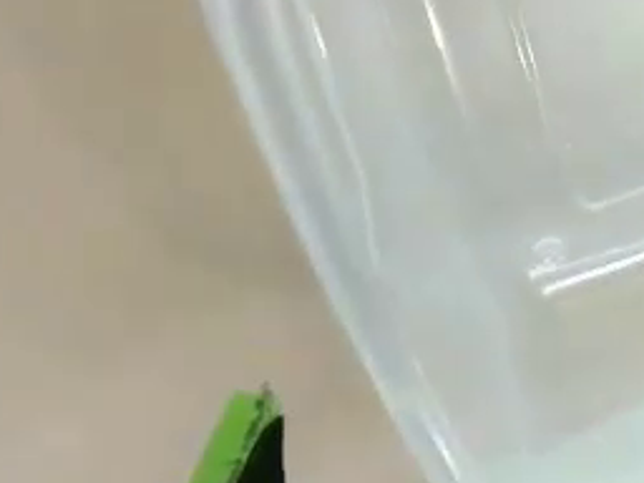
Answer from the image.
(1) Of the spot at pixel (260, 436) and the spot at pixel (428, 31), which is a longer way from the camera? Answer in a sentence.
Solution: The spot at pixel (428, 31) is farther.
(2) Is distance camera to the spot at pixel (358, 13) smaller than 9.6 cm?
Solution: no
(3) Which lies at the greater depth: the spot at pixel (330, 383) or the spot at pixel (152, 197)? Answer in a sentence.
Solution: The spot at pixel (330, 383) is the farther one.
